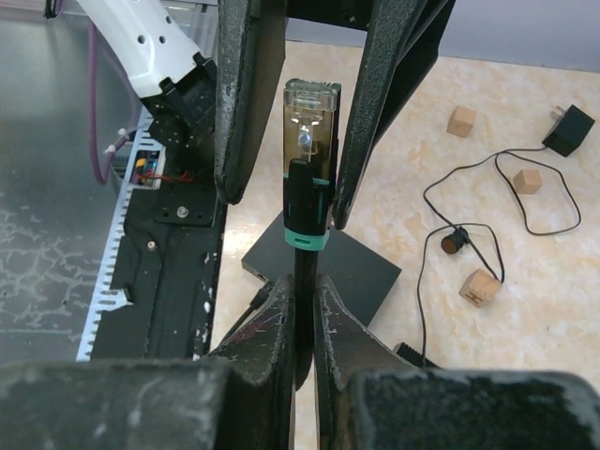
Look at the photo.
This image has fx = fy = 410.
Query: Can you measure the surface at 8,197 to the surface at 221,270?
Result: about 272 millimeters
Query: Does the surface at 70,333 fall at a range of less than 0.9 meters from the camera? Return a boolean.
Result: true
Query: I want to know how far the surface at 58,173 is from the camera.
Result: about 518 millimeters
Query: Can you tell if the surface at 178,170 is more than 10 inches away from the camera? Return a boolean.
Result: true
